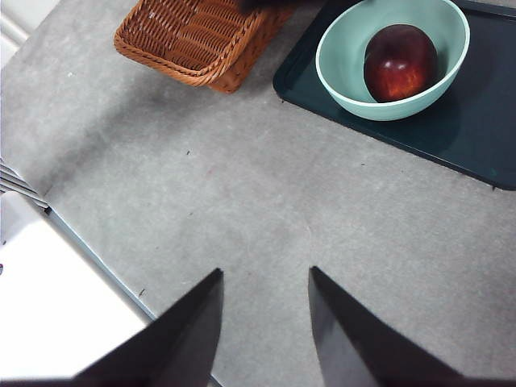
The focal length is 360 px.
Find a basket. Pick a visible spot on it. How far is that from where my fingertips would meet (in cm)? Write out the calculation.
Where the fingertips would meet: at (267, 279), depth: about 12.3 cm
Basket: at (197, 35), depth: about 47.5 cm
Ahead = object depth - fingertip depth = 47.5 - 12.3 = 35.2 cm
Right of the fingertips: about -8.7 cm
Down from the fingertips: about -23.3 cm
Total distance = sqrt(ahead^2 + right^2 + down^2) = sqrt(35.2^2 + (-8.7)^2 + (-23.3)^2) = 43.1 cm
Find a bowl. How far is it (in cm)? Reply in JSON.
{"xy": [346, 77], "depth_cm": 34.1}
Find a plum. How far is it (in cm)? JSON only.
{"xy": [401, 60], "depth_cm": 28.9}
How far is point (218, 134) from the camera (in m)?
0.410
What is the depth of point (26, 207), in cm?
48.3
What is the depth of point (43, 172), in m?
0.496
